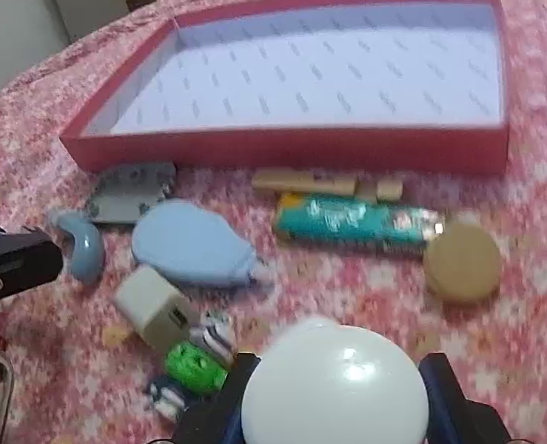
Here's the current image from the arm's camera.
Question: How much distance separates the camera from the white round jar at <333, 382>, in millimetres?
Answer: 91

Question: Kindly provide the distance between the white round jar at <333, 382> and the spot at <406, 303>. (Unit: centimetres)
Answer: 9.3

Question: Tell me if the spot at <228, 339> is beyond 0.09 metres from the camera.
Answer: Yes.

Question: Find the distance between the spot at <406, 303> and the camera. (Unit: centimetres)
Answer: 17.5

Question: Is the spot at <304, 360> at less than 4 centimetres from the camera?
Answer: No.

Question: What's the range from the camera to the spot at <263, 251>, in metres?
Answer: 0.215

